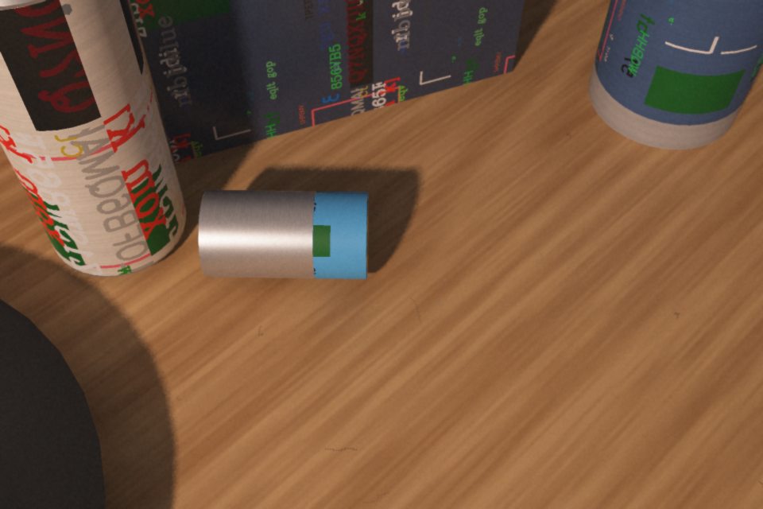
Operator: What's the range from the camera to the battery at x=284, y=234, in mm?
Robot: The battery at x=284, y=234 has a depth from the camera of 307 mm.
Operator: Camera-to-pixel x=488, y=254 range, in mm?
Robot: Measured from the camera, pixel x=488, y=254 is 340 mm away.
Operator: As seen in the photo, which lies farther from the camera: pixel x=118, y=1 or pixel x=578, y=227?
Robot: Of the two, pixel x=118, y=1 and pixel x=578, y=227, the farther is pixel x=578, y=227.
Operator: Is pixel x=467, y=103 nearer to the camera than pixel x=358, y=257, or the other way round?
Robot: Of pixel x=358, y=257 and pixel x=467, y=103, the one in front from the camera's view is pixel x=358, y=257.
